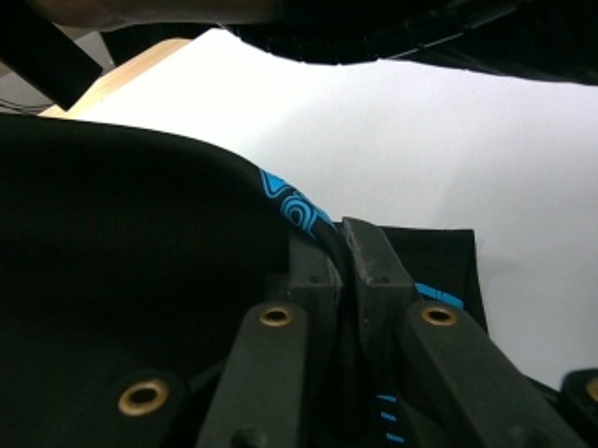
1. At what distance from the camera does the point at (x=299, y=299) appear?
(1) 0.059 metres
(2) 0.116 metres
(3) 0.082 metres
(4) 0.163 metres
3
2. What distance separates the point at (x=200, y=98) from the point at (x=309, y=142)?
(1) 0.741 metres
(2) 0.257 metres
(3) 0.151 metres
(4) 0.436 metres
3
3. What depth does the camera see the point at (x=180, y=273) at?
(1) 0.230 metres
(2) 0.164 metres
2
4. I'd like to know which is nearer the camera: the point at (x=200, y=98) or the point at (x=309, y=142).
(1) the point at (x=309, y=142)
(2) the point at (x=200, y=98)
1
5. Work out how far the point at (x=281, y=111) is from the camera's viewpoint.
(1) 0.391 metres
(2) 1.885 metres
(3) 0.858 metres
(4) 0.178 metres
1
6. Please tell me the depth of the point at (x=404, y=73) as seen from the camera.
(1) 0.409 metres
(2) 1.399 metres
(3) 0.757 metres
(4) 0.222 metres
1
